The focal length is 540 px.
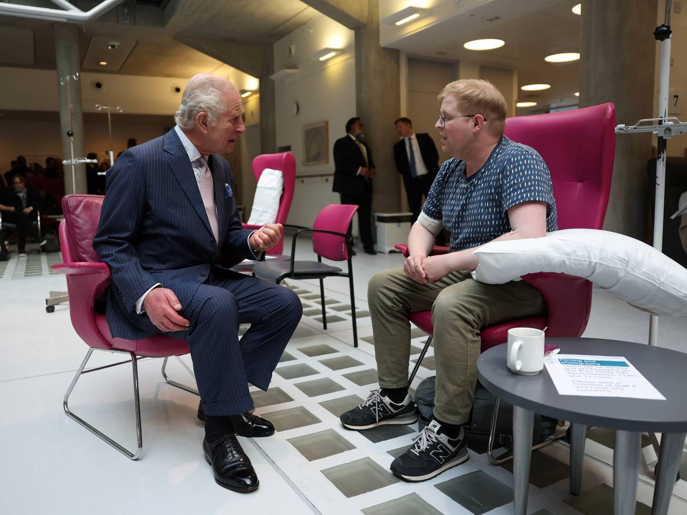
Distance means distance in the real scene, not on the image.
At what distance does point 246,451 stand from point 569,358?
110 centimetres

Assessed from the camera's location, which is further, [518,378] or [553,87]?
[553,87]

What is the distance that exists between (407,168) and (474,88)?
5.52m

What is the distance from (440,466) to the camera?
5.42 ft

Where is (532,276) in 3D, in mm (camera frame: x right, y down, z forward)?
(576, 57, 1668)

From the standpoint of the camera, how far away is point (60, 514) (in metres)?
1.46

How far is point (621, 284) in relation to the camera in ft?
4.95

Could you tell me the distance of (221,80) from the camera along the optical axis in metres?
1.84

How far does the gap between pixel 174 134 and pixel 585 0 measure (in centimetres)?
387

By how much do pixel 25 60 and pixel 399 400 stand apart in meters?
13.0

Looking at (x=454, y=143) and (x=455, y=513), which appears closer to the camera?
(x=455, y=513)

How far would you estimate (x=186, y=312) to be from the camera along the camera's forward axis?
1.67m

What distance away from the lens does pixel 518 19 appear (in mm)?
6558

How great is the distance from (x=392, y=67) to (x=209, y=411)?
6.87 metres

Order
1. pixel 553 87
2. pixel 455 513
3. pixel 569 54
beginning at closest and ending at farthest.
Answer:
pixel 455 513
pixel 569 54
pixel 553 87

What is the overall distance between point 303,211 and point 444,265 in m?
9.00

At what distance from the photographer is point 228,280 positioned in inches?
80.0

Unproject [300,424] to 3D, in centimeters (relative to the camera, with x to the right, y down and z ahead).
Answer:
(-16, 62, 203)

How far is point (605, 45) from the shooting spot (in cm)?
424

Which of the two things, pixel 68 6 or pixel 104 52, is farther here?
pixel 104 52

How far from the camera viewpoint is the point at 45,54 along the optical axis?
11244 mm

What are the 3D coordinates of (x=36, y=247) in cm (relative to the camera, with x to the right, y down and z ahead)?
(-494, -16, 867)

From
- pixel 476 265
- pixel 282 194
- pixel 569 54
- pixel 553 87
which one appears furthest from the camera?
pixel 553 87
